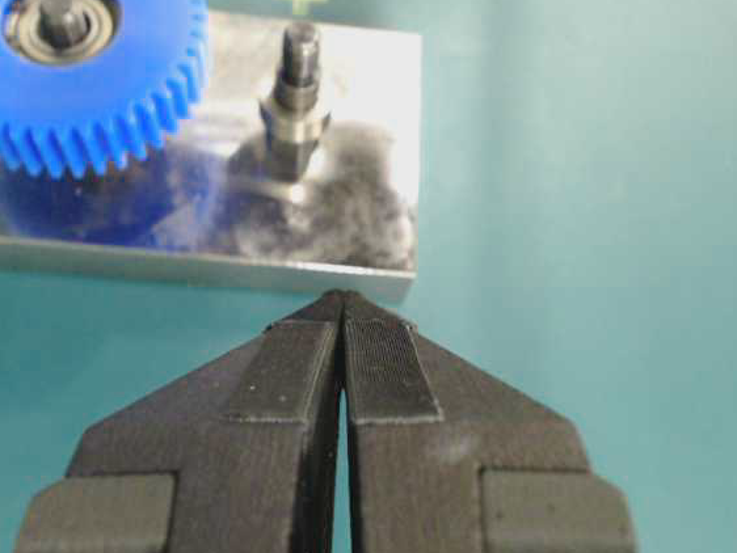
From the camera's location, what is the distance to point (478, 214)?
319 mm

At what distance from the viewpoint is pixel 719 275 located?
322 millimetres

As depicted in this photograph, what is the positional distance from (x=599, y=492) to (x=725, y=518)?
23.5cm

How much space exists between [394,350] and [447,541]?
0.146ft

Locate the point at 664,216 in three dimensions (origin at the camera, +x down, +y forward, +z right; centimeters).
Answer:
(-2.3, 32.9, 11.6)

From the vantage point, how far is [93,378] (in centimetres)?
27.6

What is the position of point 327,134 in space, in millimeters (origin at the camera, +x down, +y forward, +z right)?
(-51, 301, -15)

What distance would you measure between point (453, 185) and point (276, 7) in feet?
0.35

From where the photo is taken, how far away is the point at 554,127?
340mm

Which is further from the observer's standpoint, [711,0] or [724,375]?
[711,0]

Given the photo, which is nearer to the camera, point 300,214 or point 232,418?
point 232,418

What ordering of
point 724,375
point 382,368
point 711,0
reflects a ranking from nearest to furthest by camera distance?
point 382,368, point 724,375, point 711,0

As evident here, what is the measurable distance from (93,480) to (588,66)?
319mm

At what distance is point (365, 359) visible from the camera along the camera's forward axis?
114 millimetres

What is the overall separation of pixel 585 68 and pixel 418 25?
73 mm

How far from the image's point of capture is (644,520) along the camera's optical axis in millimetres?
279

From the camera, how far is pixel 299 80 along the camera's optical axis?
0.845 ft

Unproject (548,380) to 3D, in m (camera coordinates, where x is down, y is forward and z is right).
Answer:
(0.037, 0.295, 0.064)

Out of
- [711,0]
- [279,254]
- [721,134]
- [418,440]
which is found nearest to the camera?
[418,440]

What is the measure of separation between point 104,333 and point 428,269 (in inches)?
4.58

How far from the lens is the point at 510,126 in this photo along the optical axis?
0.34 metres

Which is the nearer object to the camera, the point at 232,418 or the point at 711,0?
the point at 232,418

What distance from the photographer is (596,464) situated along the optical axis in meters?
0.28
